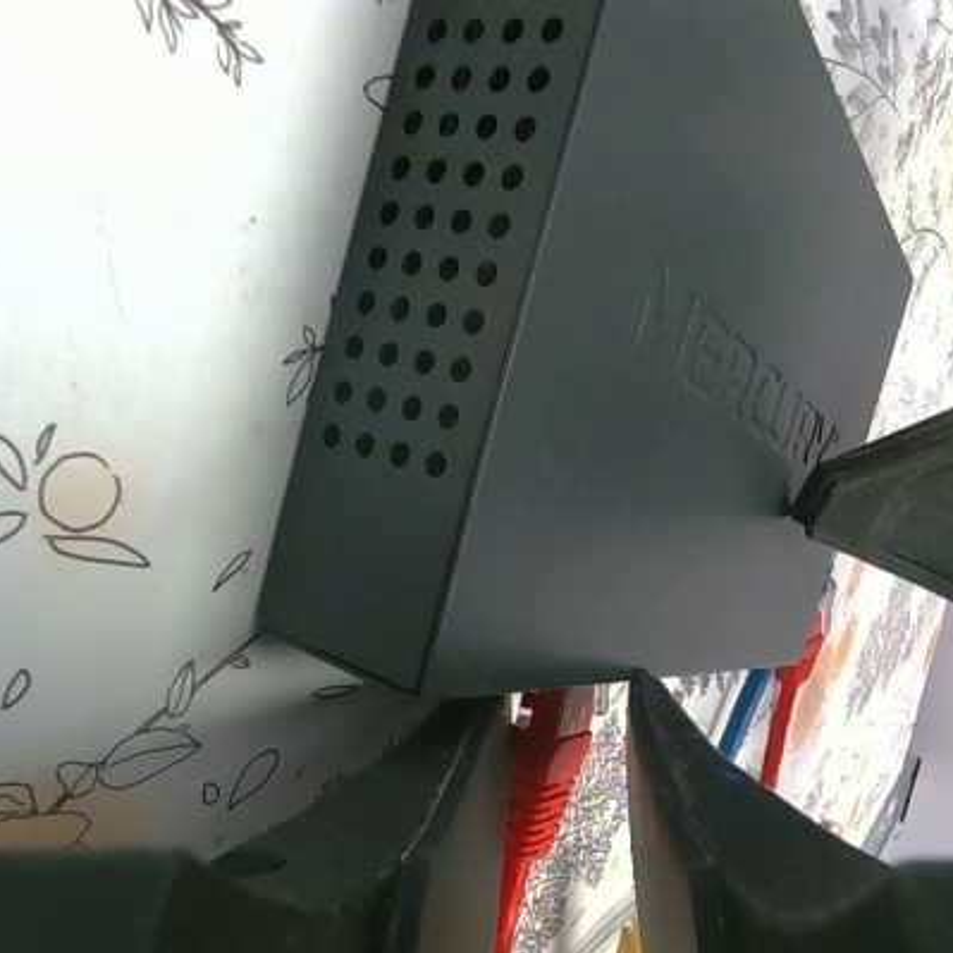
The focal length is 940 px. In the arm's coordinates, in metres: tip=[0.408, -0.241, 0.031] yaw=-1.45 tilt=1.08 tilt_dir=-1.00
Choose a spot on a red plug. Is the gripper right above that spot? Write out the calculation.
Red plug: at (552, 746)
Spot straight below the gripper: (565, 695)
Offset right in the picture ≈ -0.011 m
Offset up in the picture ≈ -0.002 m
Picture right, in the arm's axes = (cos(yaw), sin(yaw)) = (cos(-1.45), sin(-1.45)) = (0.121, -0.993)
Picture up, in the arm's axes = (-sin(yaw), cos(yaw)) = (0.993, 0.121)
Move = offset right * picture right + offset up * picture up = -0.011 * (0.121, -0.993) + (-0.002) * (0.993, 0.121) = (-0.003, 0.011) m
Target = tip + move = (0.408, -0.241) + (-0.003, 0.011) = (0.405, -0.230) m
Distance to move = sqrt((-0.003)^2 + 0.011^2) = 0.011 m
Lined up (within 0.02 m)? 0.011 < 0.02, so yes
